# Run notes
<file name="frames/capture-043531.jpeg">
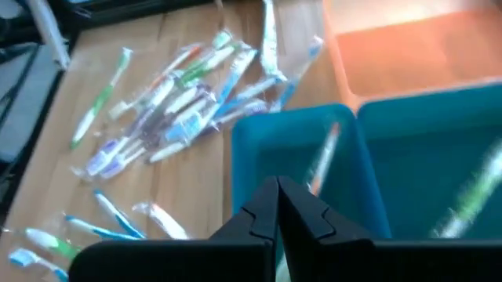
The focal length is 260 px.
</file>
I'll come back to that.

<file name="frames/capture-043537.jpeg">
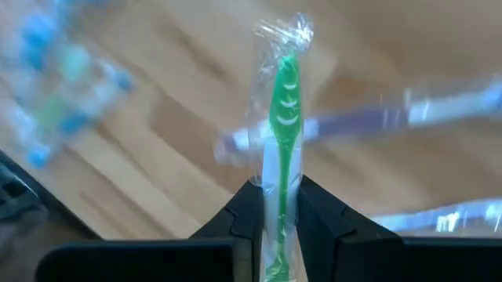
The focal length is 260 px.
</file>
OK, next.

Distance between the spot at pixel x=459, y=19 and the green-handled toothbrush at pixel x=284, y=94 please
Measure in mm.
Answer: 99
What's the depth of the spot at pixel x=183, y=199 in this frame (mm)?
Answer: 227
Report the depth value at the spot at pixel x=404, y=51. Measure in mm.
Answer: 128
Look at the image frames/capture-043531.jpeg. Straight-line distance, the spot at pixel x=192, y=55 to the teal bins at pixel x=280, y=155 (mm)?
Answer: 229
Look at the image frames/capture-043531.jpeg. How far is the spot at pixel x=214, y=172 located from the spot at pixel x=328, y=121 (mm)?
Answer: 151
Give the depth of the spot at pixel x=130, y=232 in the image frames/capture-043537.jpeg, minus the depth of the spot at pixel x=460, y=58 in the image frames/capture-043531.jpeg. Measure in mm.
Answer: -44
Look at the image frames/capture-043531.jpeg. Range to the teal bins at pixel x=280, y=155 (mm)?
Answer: 310
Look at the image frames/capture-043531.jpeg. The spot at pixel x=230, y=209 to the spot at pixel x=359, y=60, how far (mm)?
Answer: 265
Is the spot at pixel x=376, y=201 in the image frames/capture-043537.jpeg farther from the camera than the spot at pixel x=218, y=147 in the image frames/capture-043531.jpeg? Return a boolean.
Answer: False
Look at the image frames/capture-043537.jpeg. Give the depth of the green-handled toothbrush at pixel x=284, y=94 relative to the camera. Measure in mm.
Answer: 85
